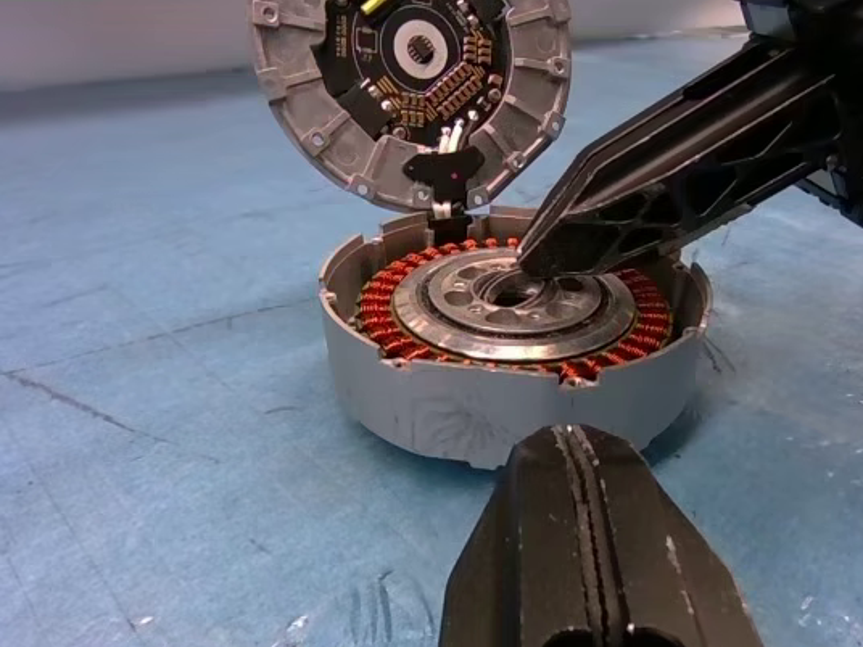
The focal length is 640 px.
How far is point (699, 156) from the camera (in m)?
0.126
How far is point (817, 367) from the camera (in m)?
0.187
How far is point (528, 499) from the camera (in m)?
0.075
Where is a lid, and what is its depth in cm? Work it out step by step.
Pixel: (421, 102)
Endpoints: (271, 107), (564, 107)
Size in pixels = 564 − 271 = 293 px
Actual size ≈ 8.2 cm
Distance from the camera = focal length × actual size / size in pixels = 640 × 8.2 / 293 = 17.9 cm
